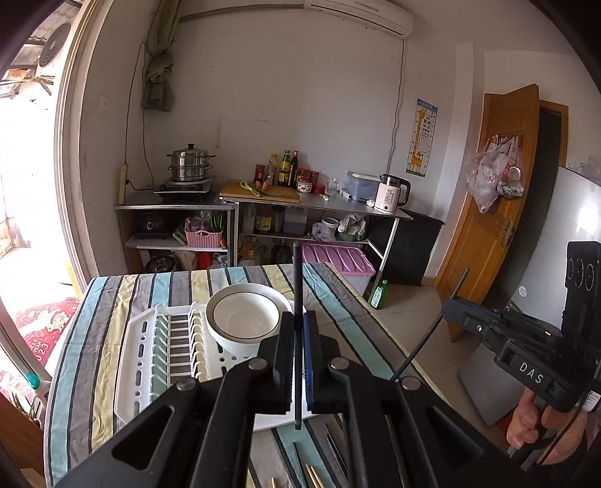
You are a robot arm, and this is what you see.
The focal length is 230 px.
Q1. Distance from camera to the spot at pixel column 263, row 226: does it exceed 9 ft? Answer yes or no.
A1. no

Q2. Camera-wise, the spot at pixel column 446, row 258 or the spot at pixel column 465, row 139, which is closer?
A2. The spot at pixel column 465, row 139, by the look of it.

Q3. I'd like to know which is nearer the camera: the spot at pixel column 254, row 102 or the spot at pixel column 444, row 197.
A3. The spot at pixel column 254, row 102.

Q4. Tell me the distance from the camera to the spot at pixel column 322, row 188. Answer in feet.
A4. That's 5.1 ft.

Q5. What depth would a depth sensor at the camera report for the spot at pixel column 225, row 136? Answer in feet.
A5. That's 4.5 ft.

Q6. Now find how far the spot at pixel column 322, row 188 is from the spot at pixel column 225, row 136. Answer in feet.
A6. It comes to 2.6 ft.

